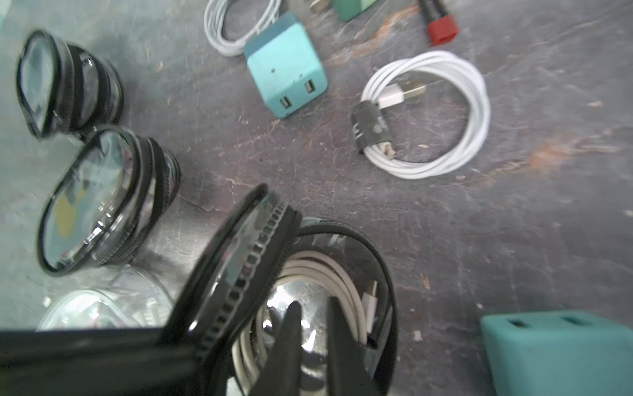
- shallower of the spot at <216, 69> and the spot at <388, 207>: The spot at <388, 207>
- the spot at <412, 126> distance to camera: 131 millimeters
- the spot at <355, 20> distance from lens: 154 millimeters
- the spot at <498, 96> camera depth: 120 millimeters
- the spot at <411, 365> range from camera: 110 millimeters
- depth reading for the spot at <513, 59>: 121 millimeters
